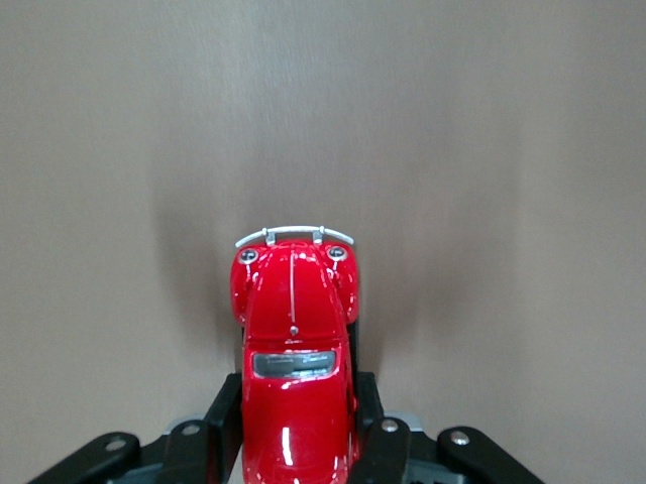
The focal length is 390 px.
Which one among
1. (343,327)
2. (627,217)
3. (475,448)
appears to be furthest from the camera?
(627,217)

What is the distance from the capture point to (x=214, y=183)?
0.146 metres

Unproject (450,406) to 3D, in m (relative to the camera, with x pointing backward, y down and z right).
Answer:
(-0.158, 0.065, 0.051)

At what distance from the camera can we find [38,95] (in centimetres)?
14.1

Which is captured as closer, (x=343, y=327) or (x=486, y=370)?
(x=343, y=327)

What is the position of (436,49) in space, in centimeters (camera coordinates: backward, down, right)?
(-14.2, -7.2, 4.0)

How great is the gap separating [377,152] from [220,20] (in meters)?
0.073

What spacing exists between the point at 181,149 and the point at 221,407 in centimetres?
9.3

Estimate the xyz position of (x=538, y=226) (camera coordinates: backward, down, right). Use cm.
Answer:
(-15.0, -0.8, 8.2)

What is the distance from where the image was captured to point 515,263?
0.498 feet

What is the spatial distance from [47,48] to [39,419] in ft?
0.468

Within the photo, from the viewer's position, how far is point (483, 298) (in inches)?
6.03

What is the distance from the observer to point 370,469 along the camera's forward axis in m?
0.090

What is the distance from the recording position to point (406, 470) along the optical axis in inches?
3.65

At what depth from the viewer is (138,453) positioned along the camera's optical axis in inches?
4.32

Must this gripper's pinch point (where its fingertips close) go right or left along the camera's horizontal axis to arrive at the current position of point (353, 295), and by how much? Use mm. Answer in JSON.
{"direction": "right", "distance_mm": 20}

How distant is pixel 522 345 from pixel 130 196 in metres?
0.163

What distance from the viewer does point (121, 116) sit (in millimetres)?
143

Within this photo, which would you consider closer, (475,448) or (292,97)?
(475,448)

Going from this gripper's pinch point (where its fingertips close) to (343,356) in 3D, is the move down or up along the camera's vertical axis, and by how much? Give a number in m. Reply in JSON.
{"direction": "up", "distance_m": 0.026}

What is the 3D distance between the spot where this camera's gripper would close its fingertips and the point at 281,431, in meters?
0.044

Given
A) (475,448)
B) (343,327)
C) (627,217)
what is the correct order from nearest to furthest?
(475,448) → (343,327) → (627,217)

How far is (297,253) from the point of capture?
0.131 m

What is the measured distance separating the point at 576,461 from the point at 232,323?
154mm

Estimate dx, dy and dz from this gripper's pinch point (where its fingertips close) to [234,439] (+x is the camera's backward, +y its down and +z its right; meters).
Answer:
(0.025, 0.007, -0.022)

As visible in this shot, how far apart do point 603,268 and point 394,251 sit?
0.273 feet
